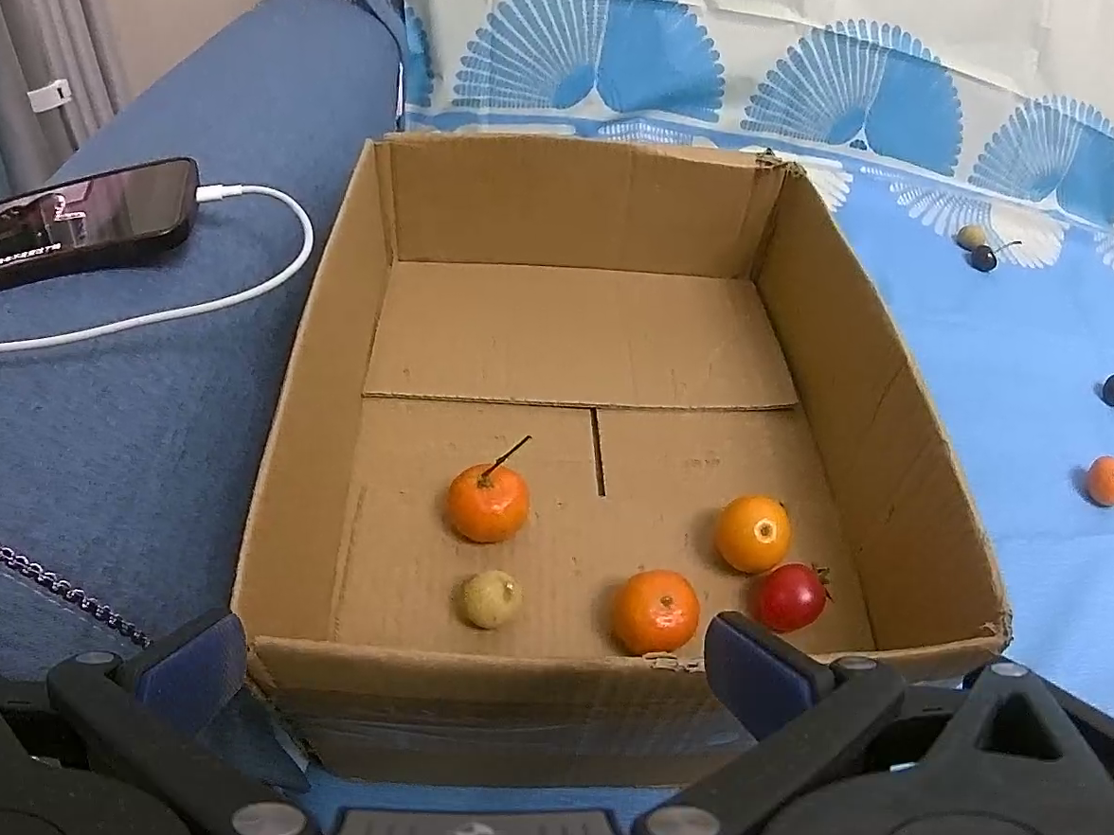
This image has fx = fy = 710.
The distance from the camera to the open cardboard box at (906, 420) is 0.288 meters.
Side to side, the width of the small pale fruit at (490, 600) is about 0.030 meters.
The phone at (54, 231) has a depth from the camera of 0.285 meters.
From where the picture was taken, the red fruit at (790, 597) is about 0.297 meters away.
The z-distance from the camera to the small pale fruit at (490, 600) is 0.306 meters.
